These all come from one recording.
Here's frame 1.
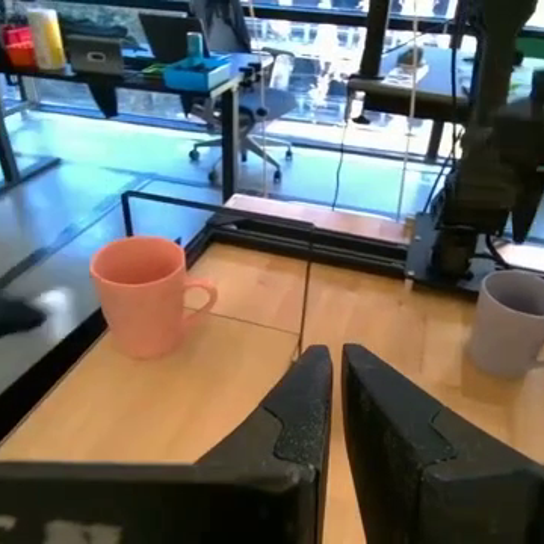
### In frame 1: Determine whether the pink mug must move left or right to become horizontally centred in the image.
right

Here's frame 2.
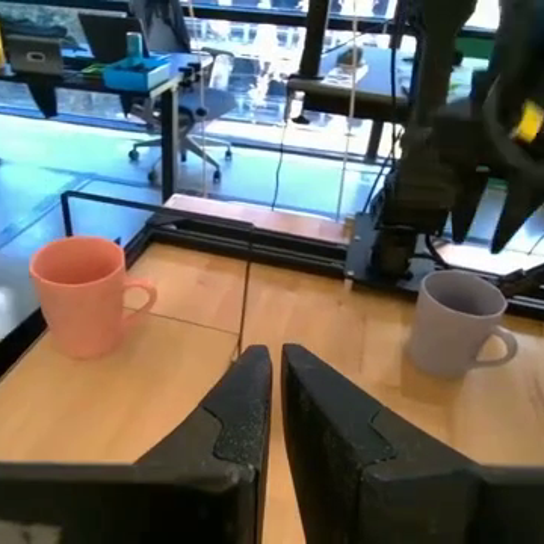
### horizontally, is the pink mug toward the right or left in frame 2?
left

